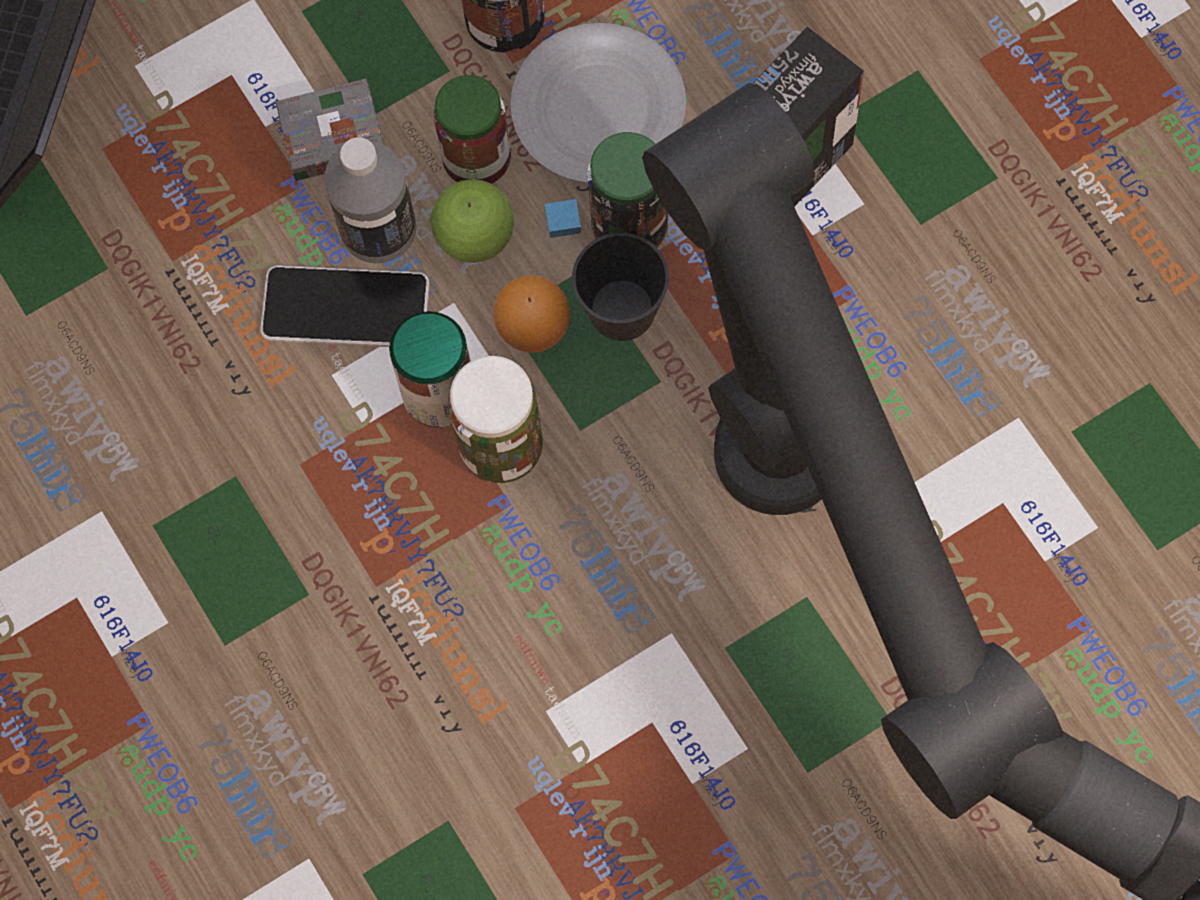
true distance the jar at [496, 419] to the box at [325, 125]: 0.38 meters
depth to the can at [428, 364]: 2.27 meters
the jar at [496, 419] depth: 2.24 meters
sensor-to-box at [325, 125] distance: 2.45 meters
camera-to-cup at [620, 284] distance: 2.41 meters
dist the cup at [620, 284] to the can at [428, 364]: 0.23 meters
point [611, 205] depth (from camera): 2.32 meters
